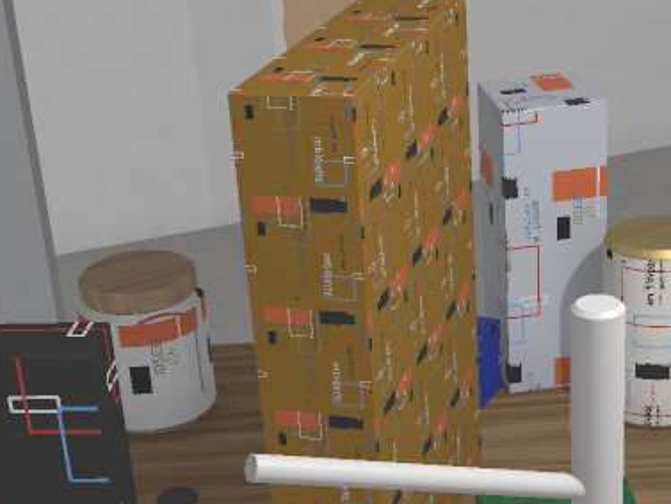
| the coin located at (177,499) farther than the box located at (29,472) by (inches) | 7.3 |
| the jar located at (153,335) farther than the surface at (557,485) by (inches) | 14.5 |
| the surface at (331,107) farther than the surface at (602,376) by (inches) | 3.5 |
| lens-to-surface at (524,239) distance (inches) | 37.1 |
| the surface at (636,335) z distance from camera (inches) | 35.4 |
| the surface at (533,376) depth estimate (inches) | 38.6 |
| Distance (the box located at (29,472), the coin located at (177,499)) (inches) | 7.8 |
